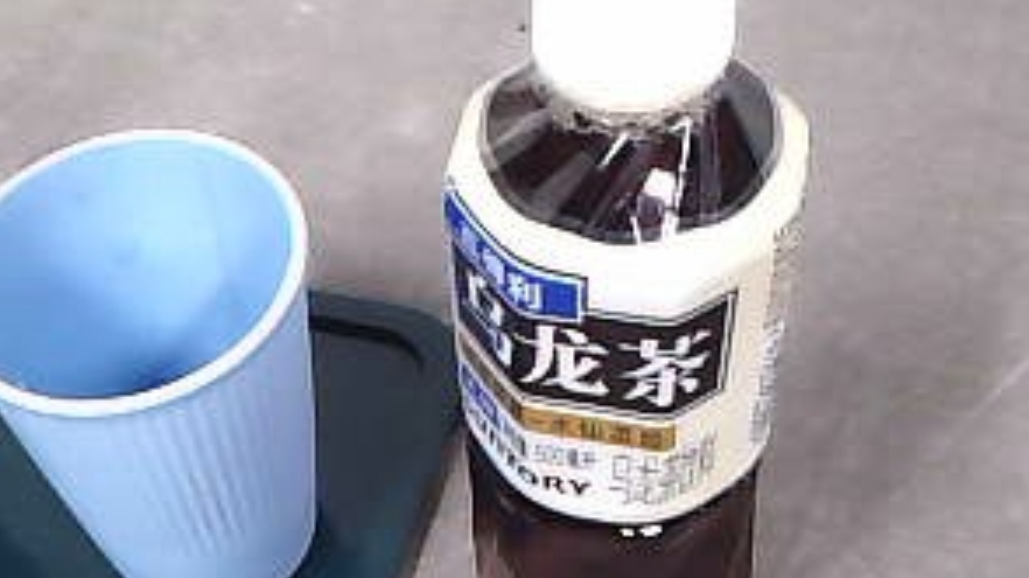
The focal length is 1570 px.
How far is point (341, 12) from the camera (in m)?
0.555
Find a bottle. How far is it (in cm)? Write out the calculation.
Pixel: (628, 173)
Endpoints: (456, 294), (778, 338)
Apparent span = sqrt((778 - 456)**2 + (338 - 294)**2) = 325 px
Real span ~ 5.5 cm
Depth = focal length * real span / apparent span = 1570 * 5.5 / 325 = 26.6 cm
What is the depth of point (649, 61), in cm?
23.4
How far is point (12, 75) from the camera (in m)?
0.556
